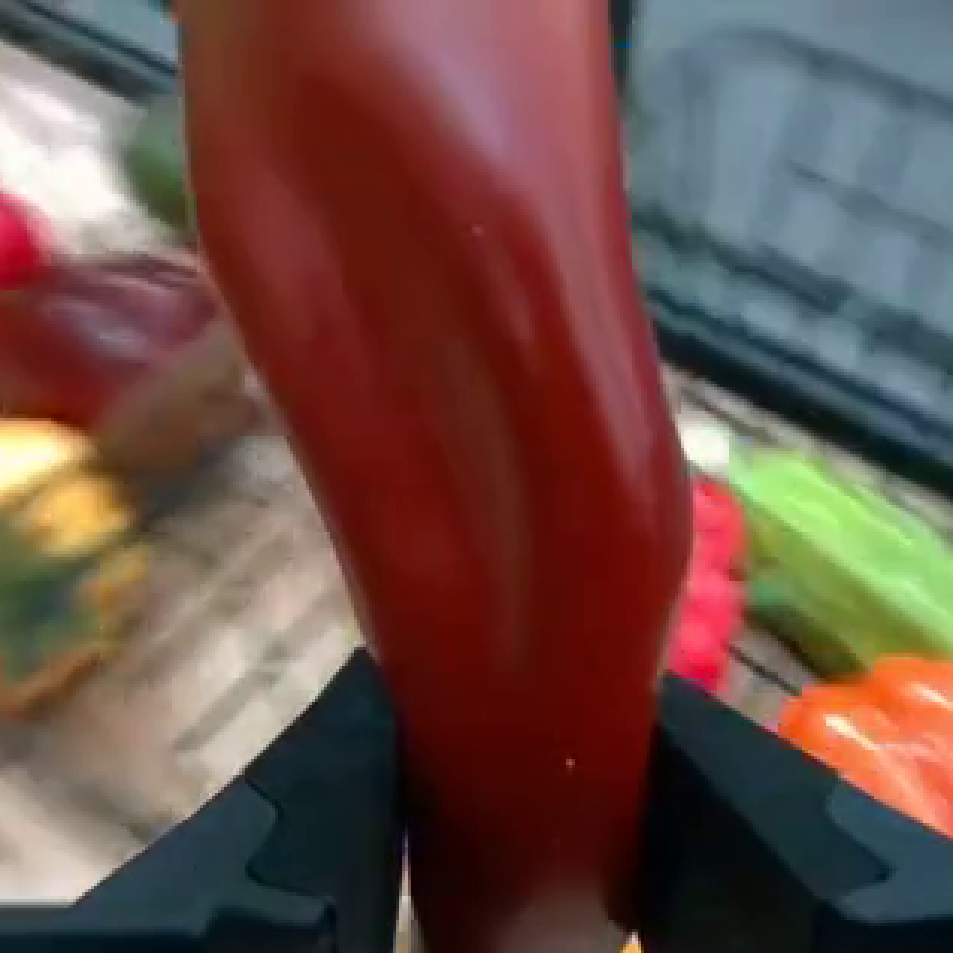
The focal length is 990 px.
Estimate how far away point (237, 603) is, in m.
0.327
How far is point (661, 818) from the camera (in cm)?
8.6
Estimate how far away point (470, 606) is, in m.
0.079
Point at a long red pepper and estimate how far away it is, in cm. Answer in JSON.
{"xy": [440, 455], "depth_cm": 7.4}
